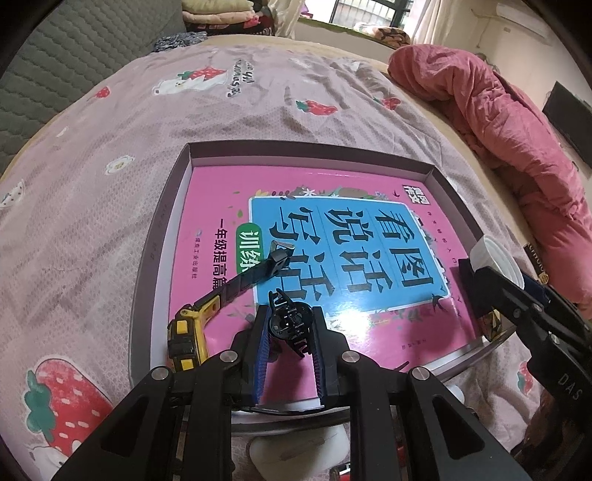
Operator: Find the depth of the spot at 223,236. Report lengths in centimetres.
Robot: Close to 16.8 cm.
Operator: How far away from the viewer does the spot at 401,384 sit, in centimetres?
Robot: 6.4 cm or so.
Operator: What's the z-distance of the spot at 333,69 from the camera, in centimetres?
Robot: About 50.5 cm.
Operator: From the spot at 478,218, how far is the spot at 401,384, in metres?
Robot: roughly 0.356 m
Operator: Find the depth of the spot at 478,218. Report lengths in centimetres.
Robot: Around 27.7 cm.
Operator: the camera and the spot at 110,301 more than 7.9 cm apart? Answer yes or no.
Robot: yes
